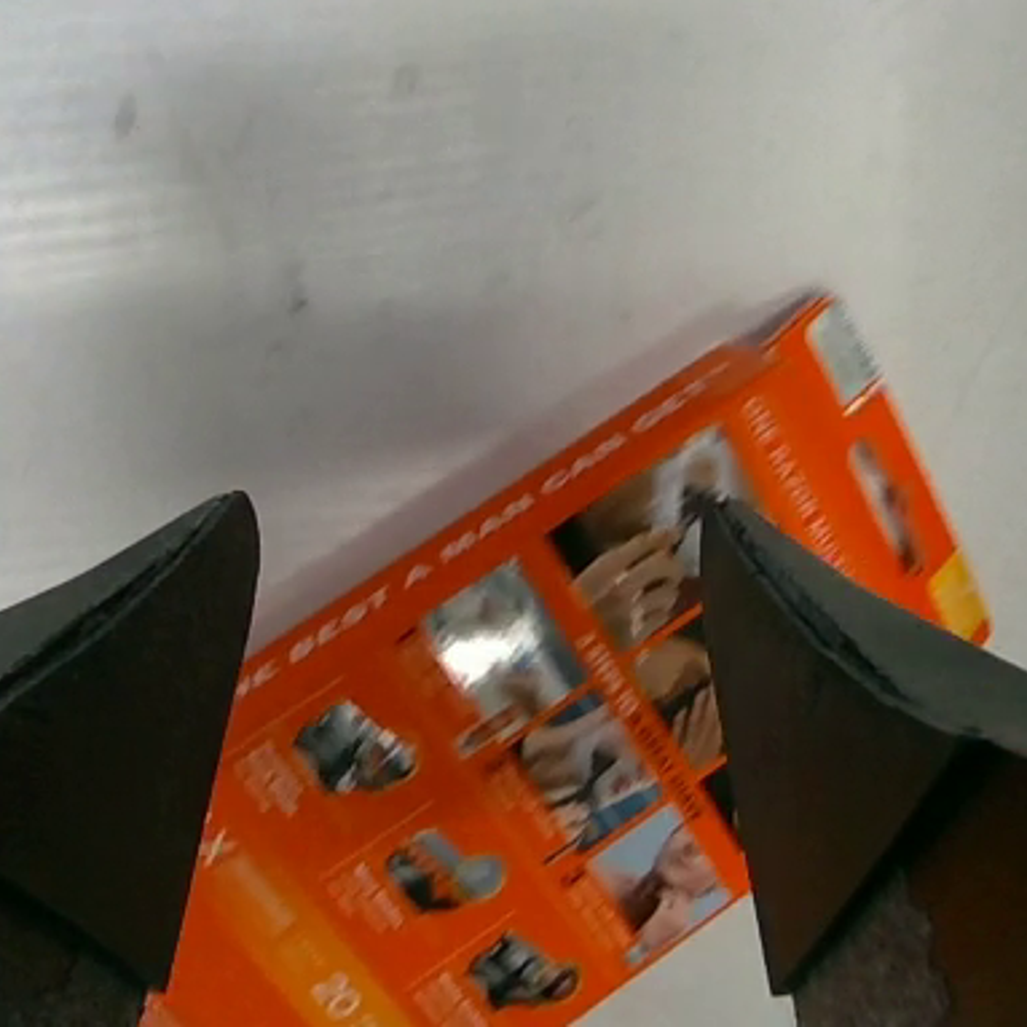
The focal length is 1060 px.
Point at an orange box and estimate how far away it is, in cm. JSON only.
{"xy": [473, 811], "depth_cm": 20.3}
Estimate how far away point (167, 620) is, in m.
0.110
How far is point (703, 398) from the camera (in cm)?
20.8
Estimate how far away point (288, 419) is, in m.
0.206
